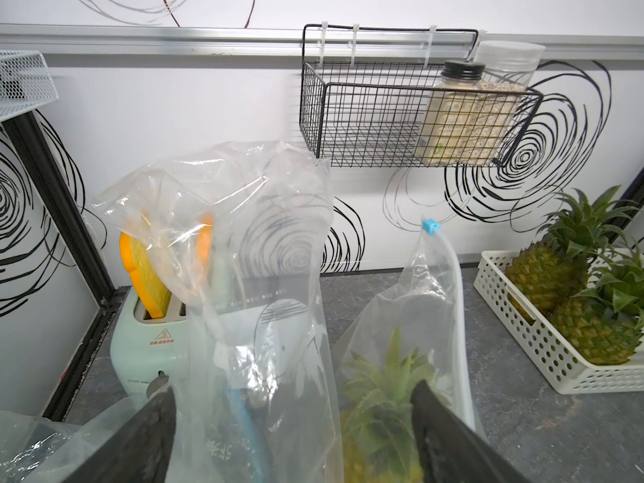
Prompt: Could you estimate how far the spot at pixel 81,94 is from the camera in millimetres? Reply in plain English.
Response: I'd say 381 mm.

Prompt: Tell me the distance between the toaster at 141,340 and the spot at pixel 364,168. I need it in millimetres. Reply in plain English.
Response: Around 461 mm.

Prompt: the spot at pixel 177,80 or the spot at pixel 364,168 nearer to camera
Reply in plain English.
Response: The spot at pixel 177,80, it seems.

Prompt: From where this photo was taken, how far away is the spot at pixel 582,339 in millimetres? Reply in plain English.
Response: Maybe 451 mm.

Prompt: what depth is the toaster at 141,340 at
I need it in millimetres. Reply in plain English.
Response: Roughly 277 mm.

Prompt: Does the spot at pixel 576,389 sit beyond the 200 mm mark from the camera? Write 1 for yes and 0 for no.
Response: 1

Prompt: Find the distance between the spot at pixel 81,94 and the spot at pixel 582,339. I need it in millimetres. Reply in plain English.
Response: 817 mm or so.

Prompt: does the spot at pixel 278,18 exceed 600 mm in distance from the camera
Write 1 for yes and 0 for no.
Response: 0

